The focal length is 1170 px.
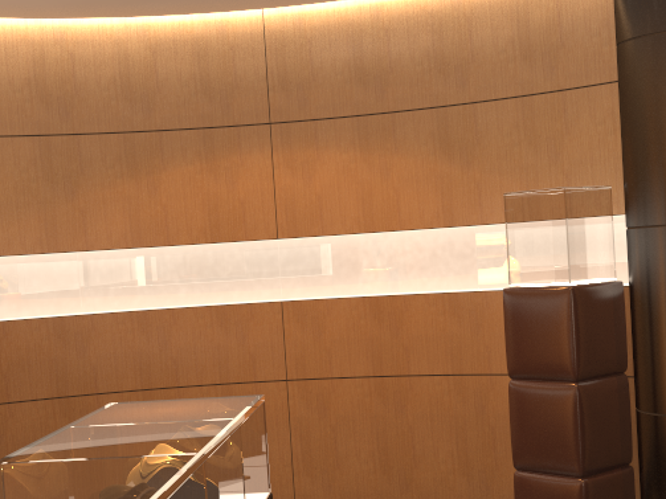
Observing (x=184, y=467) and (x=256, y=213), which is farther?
(x=256, y=213)

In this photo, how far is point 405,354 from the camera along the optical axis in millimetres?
7425

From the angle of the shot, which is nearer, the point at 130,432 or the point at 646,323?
the point at 130,432

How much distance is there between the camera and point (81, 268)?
7.48 metres

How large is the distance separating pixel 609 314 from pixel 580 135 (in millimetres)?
1228

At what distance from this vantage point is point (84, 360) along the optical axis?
24.5 feet

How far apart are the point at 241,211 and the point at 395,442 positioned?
179 cm

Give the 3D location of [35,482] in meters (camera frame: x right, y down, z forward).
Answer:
(-0.74, 0.58, 2.90)

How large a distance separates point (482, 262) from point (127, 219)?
2279 mm

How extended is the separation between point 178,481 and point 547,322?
3.51 metres

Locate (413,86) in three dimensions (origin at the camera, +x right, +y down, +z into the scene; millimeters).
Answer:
(502, -1011, 7371)

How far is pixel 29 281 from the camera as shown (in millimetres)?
7363

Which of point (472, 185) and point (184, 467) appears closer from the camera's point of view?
point (184, 467)

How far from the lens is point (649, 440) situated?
17.3 feet

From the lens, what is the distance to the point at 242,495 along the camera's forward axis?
3792 mm

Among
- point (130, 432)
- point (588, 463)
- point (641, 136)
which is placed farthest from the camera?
point (588, 463)

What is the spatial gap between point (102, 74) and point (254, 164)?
112 cm

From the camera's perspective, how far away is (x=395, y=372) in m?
7.45

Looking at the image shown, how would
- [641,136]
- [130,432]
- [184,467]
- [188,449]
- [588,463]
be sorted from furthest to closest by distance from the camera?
[588,463] → [641,136] → [130,432] → [188,449] → [184,467]

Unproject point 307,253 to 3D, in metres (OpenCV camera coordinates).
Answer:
(-0.16, 0.03, 7.58)

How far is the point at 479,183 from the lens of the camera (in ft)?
23.6

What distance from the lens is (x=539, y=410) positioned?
608 cm

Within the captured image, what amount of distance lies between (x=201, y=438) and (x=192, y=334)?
4.19m
